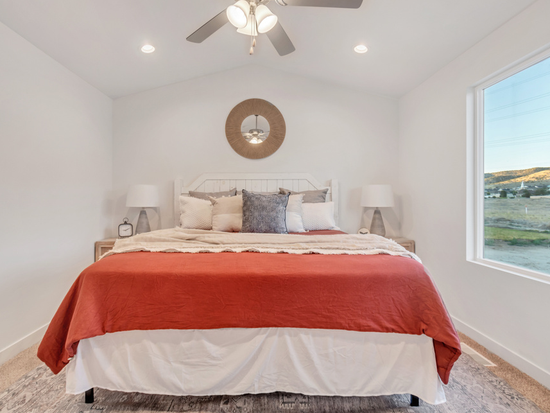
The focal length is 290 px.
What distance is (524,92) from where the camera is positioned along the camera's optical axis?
2196 mm

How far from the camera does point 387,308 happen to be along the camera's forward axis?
4.86 ft

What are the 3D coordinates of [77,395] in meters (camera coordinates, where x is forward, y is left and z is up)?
(1.57, 1.14, -1.09)

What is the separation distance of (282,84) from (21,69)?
2585 mm

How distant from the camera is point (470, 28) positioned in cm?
227

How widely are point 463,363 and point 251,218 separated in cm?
184

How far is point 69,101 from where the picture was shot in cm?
262

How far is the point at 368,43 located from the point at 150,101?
2.52m

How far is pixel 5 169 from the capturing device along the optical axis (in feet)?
6.31

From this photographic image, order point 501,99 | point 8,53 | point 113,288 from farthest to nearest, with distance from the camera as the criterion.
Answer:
1. point 501,99
2. point 8,53
3. point 113,288

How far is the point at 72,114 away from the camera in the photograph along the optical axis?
8.74ft

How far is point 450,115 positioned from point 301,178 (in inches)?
62.9

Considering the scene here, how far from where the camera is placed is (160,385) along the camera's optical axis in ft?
4.77

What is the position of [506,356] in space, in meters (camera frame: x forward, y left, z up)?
(2.12, -1.60, -1.04)

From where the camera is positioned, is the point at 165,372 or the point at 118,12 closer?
the point at 165,372

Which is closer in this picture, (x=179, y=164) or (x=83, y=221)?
(x=83, y=221)

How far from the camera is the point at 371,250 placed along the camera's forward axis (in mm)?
1818

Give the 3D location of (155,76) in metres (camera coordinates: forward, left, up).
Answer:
(3.16, 1.36, 1.48)

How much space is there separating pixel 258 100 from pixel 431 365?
10.2ft

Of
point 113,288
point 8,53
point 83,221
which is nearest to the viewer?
point 113,288

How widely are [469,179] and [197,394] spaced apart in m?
2.64

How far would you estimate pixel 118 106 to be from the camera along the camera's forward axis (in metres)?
3.43

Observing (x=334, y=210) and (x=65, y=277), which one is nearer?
(x=65, y=277)
